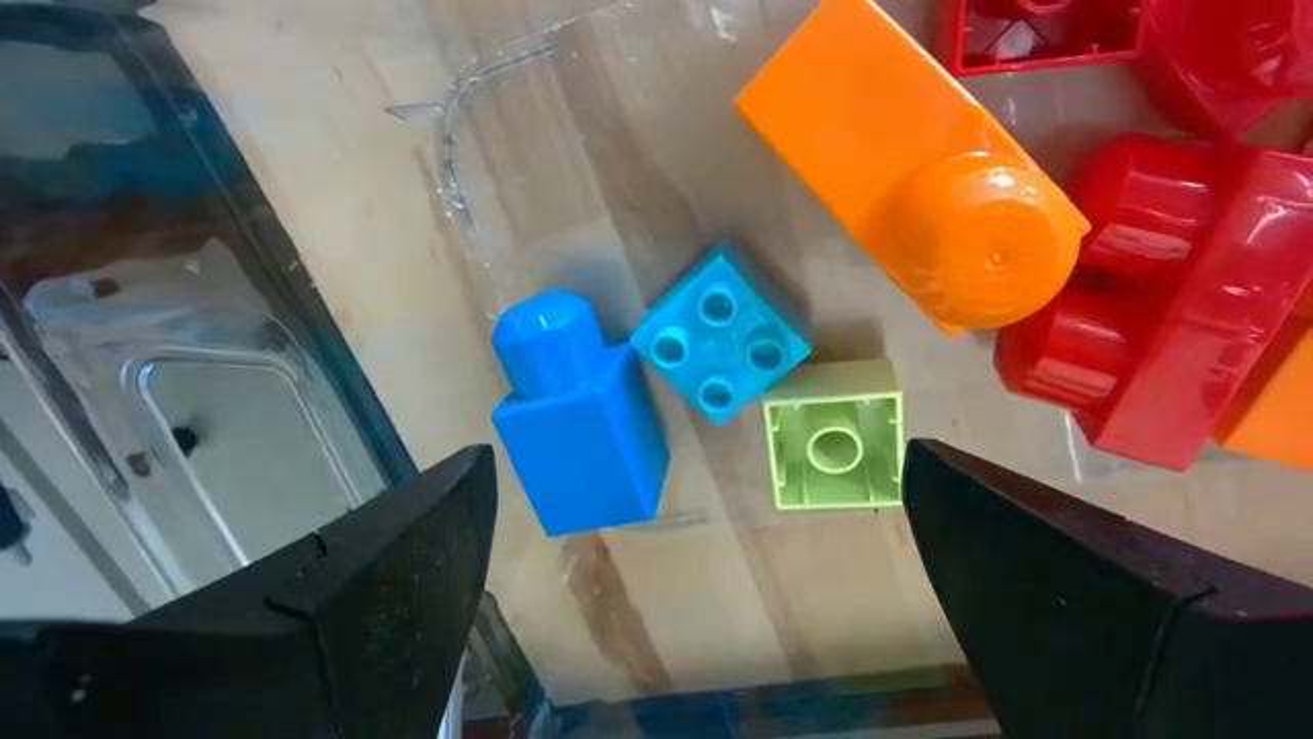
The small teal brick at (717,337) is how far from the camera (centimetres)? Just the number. 16.0
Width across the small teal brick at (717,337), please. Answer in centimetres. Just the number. 3.4
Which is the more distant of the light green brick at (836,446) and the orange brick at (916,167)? light green brick
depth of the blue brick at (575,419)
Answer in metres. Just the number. 0.165
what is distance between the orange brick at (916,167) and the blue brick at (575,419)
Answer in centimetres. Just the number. 9.4
